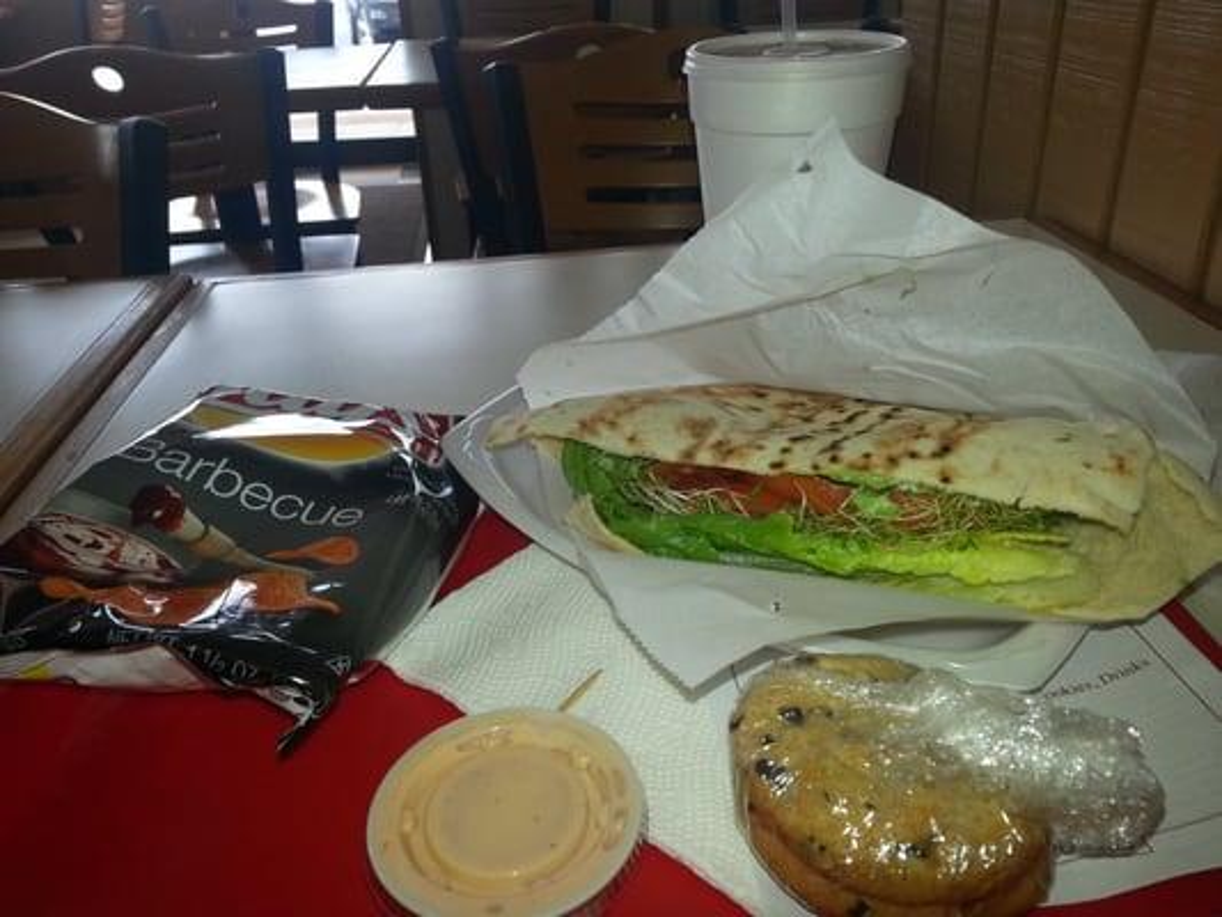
| est. length of the plastic lid seen at x=799, y=56 | 9.4cm. |
| depth to the lettuce leaf seen at x=810, y=542 | 45.8cm. |
| straight-line distance the white styrofoam cup seen at x=789, y=102 to the plastic lid seen at x=799, y=56 | 2.4cm. |
